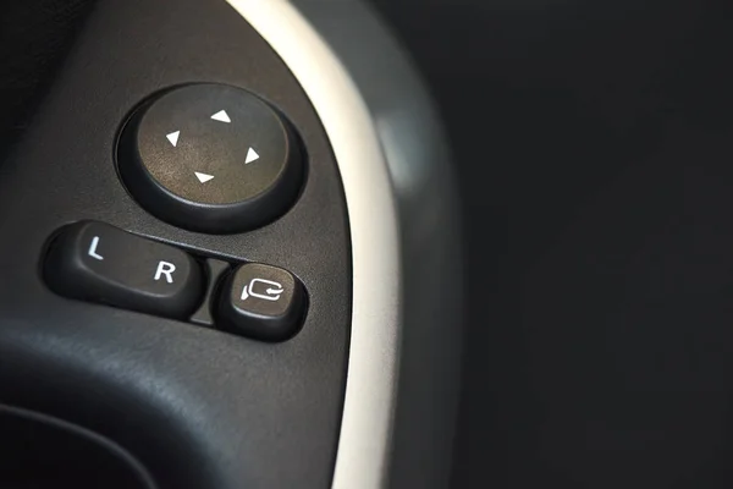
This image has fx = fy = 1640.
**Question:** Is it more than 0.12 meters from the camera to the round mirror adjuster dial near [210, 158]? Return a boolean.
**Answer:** true

